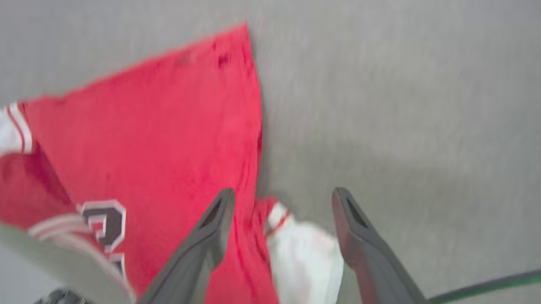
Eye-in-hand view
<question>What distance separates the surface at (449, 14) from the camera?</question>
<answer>roughly 24.7 centimetres</answer>
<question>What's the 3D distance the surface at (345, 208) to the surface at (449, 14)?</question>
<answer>roughly 28.5 centimetres</answer>
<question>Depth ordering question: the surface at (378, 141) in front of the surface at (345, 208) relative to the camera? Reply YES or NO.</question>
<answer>NO</answer>
